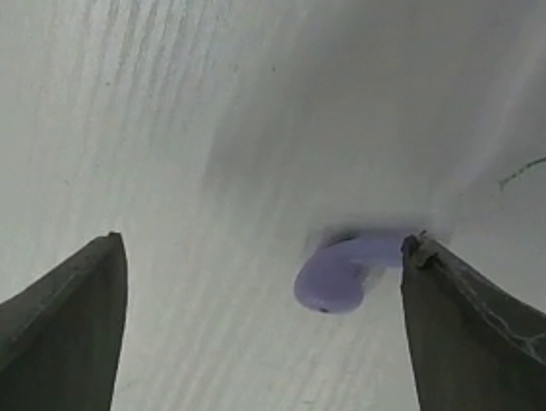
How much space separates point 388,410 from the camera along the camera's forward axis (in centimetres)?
19.4

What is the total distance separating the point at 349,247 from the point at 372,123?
29mm

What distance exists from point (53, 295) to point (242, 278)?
78 millimetres

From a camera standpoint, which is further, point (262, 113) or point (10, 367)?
point (262, 113)

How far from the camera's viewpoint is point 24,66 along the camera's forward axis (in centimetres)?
16.6

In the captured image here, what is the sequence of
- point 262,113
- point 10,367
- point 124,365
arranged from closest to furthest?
1. point 10,367
2. point 262,113
3. point 124,365

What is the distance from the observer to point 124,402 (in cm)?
21.8

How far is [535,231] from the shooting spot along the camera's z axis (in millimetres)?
156

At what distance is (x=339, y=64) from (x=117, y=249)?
0.182 ft

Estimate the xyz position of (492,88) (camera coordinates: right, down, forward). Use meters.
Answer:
(0.042, -0.022, 0.142)

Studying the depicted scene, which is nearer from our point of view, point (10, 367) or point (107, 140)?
point (10, 367)

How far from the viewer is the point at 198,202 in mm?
174

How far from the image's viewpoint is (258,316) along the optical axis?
188 millimetres

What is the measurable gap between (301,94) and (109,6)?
43 mm

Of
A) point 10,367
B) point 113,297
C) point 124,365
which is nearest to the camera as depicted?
point 10,367

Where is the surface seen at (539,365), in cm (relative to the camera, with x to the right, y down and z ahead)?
(2.9, 1.8, 8.4)

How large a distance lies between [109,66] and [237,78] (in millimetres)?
29

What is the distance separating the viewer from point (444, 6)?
0.137 m

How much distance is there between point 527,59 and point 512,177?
2.5cm

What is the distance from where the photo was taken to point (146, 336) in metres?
0.201

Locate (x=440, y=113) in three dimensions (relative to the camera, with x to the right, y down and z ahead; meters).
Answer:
(0.033, -0.018, 0.148)

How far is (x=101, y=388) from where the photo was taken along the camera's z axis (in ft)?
0.419

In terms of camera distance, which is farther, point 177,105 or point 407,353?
point 407,353
